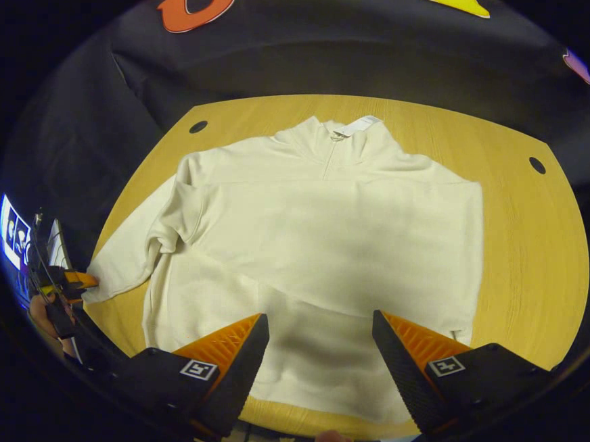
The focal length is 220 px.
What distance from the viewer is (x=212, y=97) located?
57.0 cm

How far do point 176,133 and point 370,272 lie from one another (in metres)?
0.65

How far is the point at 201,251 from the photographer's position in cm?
29.4

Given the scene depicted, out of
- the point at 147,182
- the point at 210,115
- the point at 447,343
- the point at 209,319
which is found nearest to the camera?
the point at 447,343

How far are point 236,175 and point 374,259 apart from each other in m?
0.27

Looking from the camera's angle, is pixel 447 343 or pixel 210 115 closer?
pixel 447 343

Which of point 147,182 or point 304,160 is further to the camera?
point 147,182

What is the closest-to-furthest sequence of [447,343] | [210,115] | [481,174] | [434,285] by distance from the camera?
[447,343]
[434,285]
[481,174]
[210,115]

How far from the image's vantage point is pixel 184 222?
0.981ft

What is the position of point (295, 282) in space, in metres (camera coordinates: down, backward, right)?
(0.081, -0.243, -0.001)

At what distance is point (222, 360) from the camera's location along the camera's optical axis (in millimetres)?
83

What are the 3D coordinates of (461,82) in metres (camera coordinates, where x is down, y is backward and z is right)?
(-0.364, -0.280, 0.362)

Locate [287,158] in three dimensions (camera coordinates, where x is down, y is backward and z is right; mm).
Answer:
(-121, -356, -15)

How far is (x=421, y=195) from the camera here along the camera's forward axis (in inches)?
10.62

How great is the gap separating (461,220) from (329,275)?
203 mm

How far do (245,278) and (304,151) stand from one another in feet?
0.81

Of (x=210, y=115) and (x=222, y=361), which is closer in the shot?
(x=222, y=361)

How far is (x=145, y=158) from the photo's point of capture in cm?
51.4

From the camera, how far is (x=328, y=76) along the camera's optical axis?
414mm

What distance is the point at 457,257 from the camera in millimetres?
214

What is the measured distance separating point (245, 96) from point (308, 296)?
24.84 inches

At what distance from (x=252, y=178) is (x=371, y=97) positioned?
38.7cm

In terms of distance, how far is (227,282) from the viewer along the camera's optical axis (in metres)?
0.26
